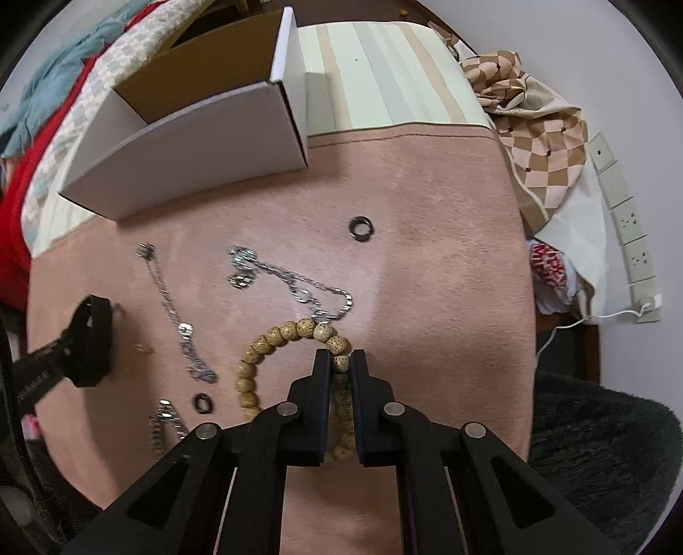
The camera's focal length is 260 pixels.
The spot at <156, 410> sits 0.135 meters from the camera.
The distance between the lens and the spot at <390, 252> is 0.140 meters.
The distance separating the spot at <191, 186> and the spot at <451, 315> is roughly 0.183 meters.
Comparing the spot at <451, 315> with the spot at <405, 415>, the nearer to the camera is the spot at <405, 415>.
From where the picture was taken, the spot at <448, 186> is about 0.143 meters away.
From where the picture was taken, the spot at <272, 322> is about 0.139 meters away.
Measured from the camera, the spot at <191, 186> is 0.149 meters away.
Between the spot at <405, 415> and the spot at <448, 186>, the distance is 0.133 meters.
